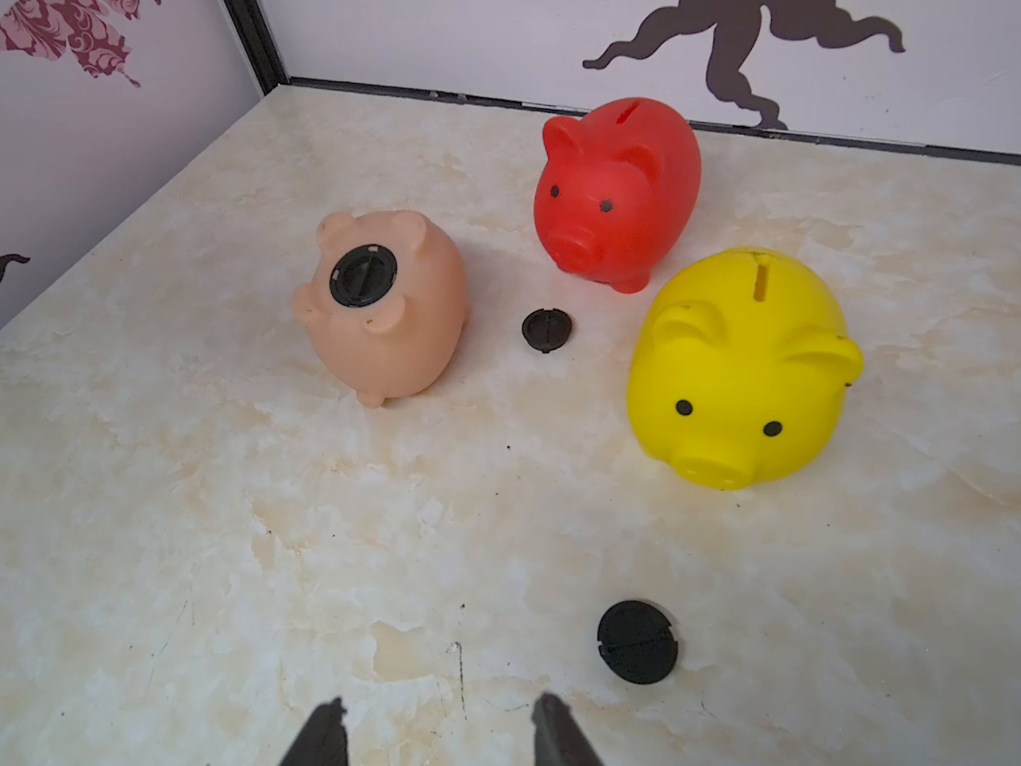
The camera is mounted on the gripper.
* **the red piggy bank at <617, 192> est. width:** 4 inches
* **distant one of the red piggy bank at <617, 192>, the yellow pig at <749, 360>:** The red piggy bank
